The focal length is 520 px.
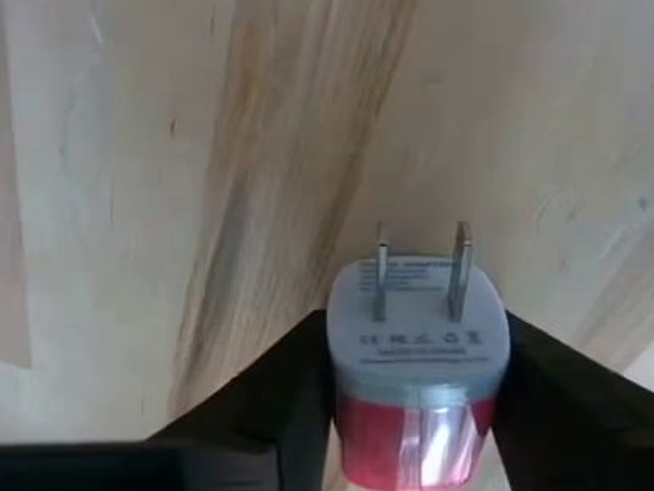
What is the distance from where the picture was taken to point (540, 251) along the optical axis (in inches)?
4.34

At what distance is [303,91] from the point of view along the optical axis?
0.10 m

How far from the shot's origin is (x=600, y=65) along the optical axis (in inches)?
3.39

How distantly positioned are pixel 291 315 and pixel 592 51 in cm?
8.6

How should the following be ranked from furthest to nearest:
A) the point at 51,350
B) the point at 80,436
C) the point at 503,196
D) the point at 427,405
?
1. the point at 80,436
2. the point at 51,350
3. the point at 503,196
4. the point at 427,405

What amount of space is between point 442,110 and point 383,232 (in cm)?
3.0

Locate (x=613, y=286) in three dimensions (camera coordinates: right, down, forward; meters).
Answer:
(0.066, 0.009, 0.114)

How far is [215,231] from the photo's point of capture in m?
0.12

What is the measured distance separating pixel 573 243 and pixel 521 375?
40 millimetres

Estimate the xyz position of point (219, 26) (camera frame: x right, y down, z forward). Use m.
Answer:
(-0.018, -0.038, 0.091)

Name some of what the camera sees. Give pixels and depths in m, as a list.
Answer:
- small plug adapter (418, 371): 0.081 m

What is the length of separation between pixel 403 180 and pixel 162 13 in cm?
5.3

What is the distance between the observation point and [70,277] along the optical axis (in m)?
0.13

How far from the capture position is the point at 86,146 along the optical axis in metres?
0.11

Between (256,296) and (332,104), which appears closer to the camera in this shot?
(332,104)

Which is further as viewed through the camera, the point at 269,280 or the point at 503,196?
the point at 269,280

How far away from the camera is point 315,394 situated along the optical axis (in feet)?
0.26

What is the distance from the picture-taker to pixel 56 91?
10.2 centimetres
